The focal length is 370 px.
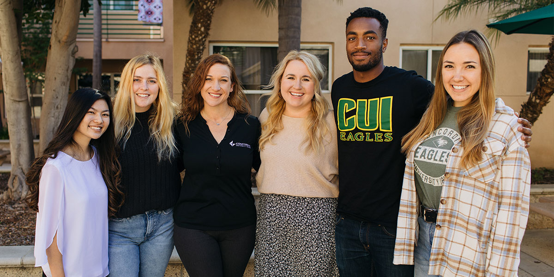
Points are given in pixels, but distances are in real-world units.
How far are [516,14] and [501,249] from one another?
6487 mm

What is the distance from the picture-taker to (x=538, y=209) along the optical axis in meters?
5.00

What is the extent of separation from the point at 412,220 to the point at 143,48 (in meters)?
13.6

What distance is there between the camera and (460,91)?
2133 mm

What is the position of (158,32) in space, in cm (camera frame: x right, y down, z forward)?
(-478, -428, 1502)

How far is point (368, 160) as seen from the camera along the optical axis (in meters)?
2.50

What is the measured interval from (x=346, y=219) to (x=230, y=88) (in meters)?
1.35

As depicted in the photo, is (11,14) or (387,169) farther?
(11,14)

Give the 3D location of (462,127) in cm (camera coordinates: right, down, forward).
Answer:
(105, -6, 212)

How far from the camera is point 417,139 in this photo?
2287 mm

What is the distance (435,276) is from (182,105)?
3091 mm

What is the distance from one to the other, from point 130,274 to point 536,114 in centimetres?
721

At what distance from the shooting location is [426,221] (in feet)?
7.46

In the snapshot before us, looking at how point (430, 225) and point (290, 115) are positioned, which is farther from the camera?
point (290, 115)

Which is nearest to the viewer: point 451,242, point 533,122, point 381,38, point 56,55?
point 451,242

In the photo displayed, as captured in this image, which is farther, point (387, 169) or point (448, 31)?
point (448, 31)

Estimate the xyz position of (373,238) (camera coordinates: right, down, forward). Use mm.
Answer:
(635, 659, 2463)

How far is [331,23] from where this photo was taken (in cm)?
759

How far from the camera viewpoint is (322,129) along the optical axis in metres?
2.76

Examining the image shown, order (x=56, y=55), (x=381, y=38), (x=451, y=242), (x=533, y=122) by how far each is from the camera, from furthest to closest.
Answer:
(x=533, y=122)
(x=56, y=55)
(x=381, y=38)
(x=451, y=242)

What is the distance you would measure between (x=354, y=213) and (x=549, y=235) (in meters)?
4.64

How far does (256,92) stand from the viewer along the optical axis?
25.6ft

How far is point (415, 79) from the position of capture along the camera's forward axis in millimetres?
2547
